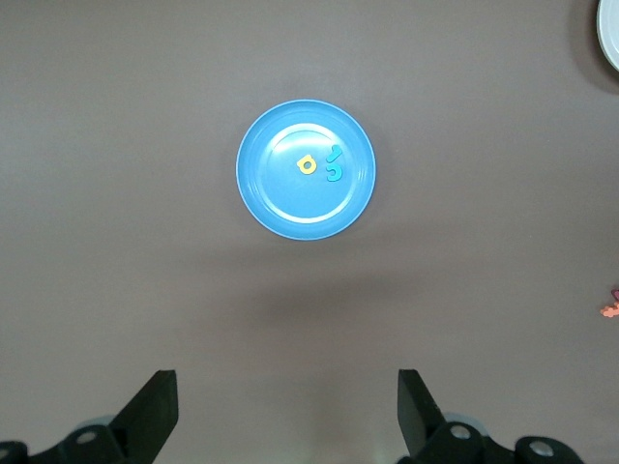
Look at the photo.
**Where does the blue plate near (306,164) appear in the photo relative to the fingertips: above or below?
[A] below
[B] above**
[B] above

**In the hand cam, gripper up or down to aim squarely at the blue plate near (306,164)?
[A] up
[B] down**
[A] up

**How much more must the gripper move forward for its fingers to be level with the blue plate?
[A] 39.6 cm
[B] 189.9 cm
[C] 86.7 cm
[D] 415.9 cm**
[A] 39.6 cm

